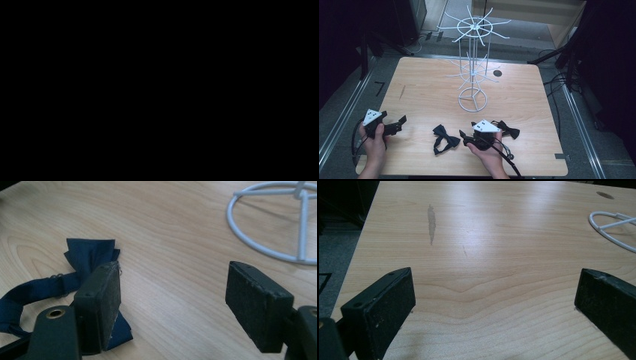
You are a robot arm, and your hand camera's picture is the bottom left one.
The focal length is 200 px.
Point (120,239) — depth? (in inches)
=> about 8.7 in
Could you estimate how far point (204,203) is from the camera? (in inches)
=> about 9.6 in
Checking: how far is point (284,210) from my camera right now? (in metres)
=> about 0.219 m
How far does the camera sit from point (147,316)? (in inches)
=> about 6.3 in
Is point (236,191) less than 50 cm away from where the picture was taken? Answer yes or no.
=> yes
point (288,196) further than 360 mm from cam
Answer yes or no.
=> no
